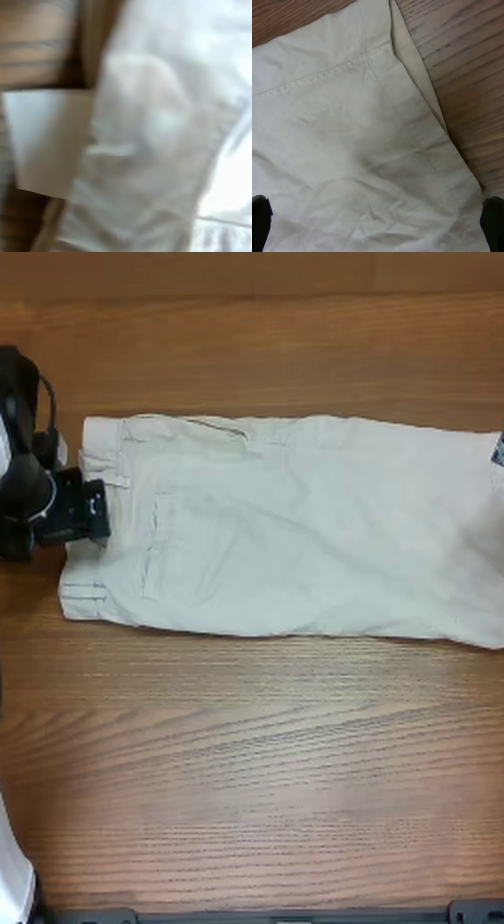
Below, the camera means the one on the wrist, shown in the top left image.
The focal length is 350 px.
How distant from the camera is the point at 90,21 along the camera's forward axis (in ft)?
0.339

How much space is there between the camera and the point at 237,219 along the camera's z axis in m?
0.150

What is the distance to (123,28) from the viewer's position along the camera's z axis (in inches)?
4.15

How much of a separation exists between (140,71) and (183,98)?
18 mm

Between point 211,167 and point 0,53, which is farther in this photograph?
point 211,167

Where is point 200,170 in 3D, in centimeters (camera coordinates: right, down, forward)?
(2.6, 1.6, 13.3)

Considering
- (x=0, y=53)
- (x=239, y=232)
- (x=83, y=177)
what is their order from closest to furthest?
(x=0, y=53), (x=83, y=177), (x=239, y=232)

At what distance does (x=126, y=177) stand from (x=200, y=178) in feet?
0.096

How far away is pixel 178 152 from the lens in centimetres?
12.7

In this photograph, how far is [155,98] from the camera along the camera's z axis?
0.383 ft

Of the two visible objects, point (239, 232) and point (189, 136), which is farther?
point (239, 232)

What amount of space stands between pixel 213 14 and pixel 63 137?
60 mm

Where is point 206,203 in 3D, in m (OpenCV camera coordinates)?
(0.030, 0.030, 0.142)

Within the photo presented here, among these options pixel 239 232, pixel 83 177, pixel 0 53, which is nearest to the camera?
pixel 0 53

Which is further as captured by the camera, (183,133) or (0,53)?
(183,133)

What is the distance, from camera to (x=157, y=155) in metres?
0.124

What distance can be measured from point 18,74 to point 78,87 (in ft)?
0.064

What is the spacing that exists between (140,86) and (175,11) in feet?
0.078

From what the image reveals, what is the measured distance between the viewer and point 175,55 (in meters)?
0.114

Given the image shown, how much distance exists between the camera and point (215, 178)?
13.9cm

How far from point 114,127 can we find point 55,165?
0.081 feet

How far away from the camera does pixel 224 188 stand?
142mm

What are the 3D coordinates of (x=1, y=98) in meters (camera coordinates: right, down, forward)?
(-0.039, -0.009, 0.104)
